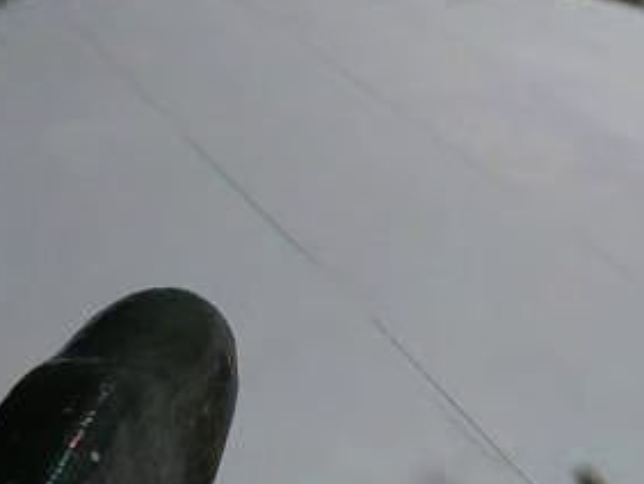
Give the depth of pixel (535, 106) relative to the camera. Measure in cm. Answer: 46.0
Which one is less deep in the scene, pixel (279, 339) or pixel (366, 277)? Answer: pixel (279, 339)
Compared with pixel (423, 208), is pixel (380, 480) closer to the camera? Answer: Yes
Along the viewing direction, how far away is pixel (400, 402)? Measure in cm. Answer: 22.2
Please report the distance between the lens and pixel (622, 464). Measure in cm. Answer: 21.5
